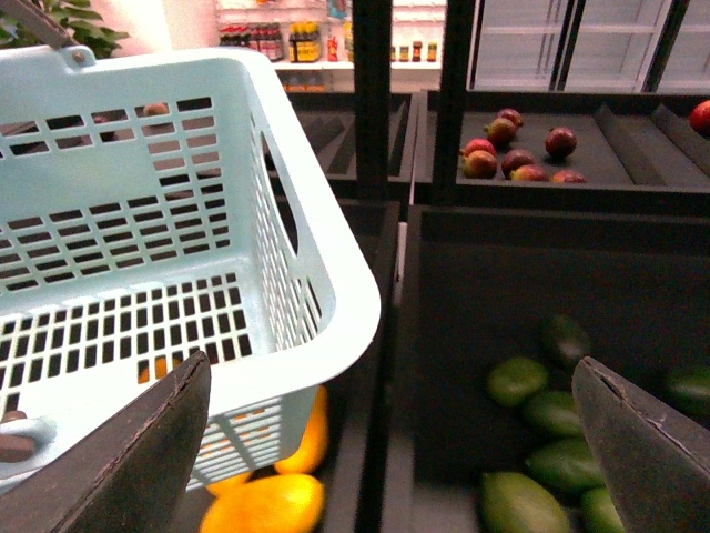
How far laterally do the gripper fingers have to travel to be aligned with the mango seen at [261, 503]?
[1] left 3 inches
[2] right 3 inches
1
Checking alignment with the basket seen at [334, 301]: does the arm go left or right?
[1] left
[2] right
1
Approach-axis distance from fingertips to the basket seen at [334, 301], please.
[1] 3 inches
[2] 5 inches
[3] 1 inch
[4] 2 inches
1
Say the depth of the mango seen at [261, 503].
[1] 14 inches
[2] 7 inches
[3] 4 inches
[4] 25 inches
1
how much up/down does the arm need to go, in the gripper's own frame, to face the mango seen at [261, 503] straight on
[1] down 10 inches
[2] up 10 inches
1
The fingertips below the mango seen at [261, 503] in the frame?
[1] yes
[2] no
2
